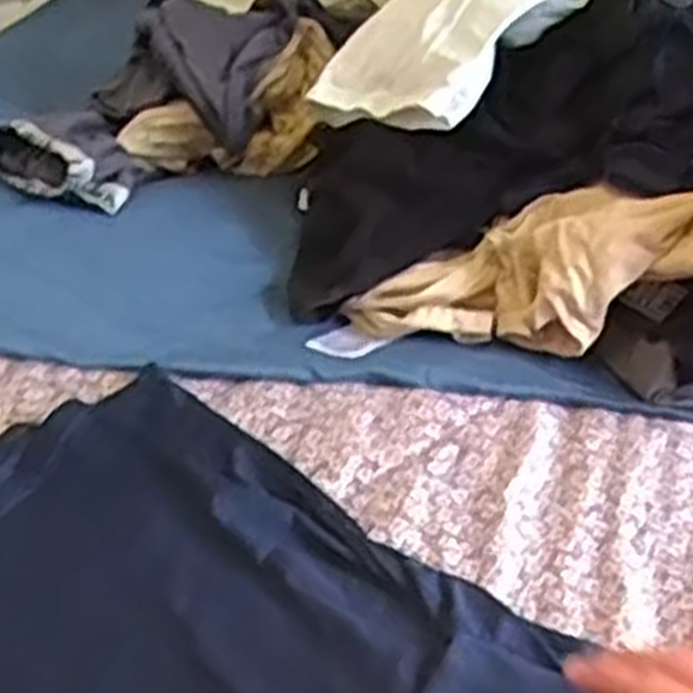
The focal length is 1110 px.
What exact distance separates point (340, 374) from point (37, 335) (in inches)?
9.17

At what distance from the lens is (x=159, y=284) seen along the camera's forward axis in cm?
88.6

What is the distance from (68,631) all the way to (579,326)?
0.371m

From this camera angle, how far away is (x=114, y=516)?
69.6 cm

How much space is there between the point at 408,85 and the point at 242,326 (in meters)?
0.222

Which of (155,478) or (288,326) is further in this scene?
(288,326)

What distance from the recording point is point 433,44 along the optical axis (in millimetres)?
815

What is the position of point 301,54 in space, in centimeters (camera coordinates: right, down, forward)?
(-4.2, -26.5, 100.2)

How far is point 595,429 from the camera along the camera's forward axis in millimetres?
759

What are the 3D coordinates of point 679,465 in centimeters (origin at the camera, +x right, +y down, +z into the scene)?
(21.9, 7.9, 72.9)

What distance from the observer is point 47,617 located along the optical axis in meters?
0.650

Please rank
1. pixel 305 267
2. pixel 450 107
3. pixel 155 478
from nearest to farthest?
pixel 155 478 → pixel 450 107 → pixel 305 267

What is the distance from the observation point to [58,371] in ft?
2.731

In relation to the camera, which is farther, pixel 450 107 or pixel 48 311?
pixel 48 311

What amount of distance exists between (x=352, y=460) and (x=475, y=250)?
0.607ft

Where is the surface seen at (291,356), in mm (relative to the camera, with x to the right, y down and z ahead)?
(-39, 6, 821)

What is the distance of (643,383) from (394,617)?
26.2 cm

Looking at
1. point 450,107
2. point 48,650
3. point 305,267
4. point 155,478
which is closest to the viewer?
point 48,650

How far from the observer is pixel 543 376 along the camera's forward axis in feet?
2.593

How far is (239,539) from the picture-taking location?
682 millimetres

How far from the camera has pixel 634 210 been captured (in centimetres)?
75.4

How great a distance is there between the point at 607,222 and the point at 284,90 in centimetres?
36.5

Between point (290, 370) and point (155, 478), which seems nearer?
point (155, 478)
